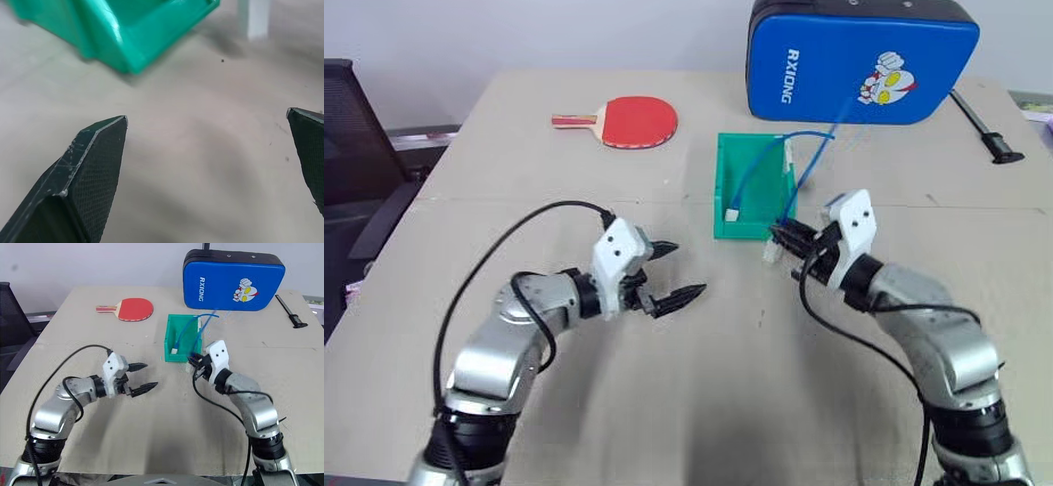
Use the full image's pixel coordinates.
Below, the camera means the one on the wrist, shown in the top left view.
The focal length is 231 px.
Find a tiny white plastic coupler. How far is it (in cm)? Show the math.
Pixel: (255, 15)
Edge pixels: (237, 12), (269, 12)
Span in the image = 269 - 237 = 32 px
Real span ≈ 2.5 cm
Depth = focal length × real span / span in the image = 231 × 2.5 / 32 = 18.0 cm
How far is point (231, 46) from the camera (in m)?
0.212
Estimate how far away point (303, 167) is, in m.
0.090
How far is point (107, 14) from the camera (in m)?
0.148
